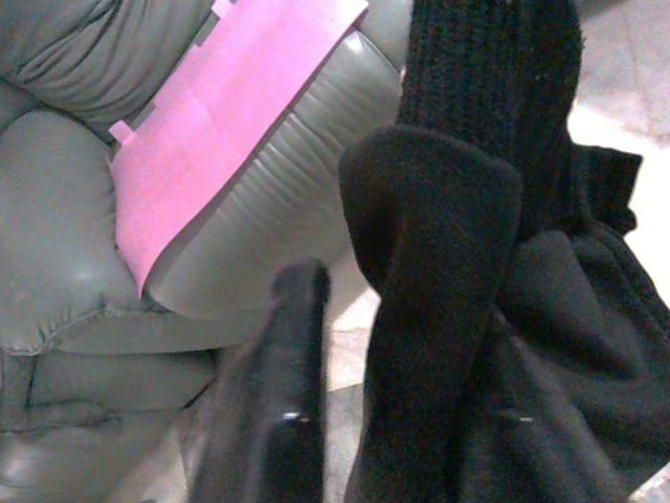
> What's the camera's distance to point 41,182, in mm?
About 781 mm from the camera.
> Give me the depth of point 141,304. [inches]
It's 28.0 in away.
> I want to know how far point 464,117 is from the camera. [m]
Somewhere near 0.063 m.
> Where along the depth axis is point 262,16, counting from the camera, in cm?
It's about 72.5 cm away.
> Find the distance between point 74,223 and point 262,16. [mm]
I get 479 mm.
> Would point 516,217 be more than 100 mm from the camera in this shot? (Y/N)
N
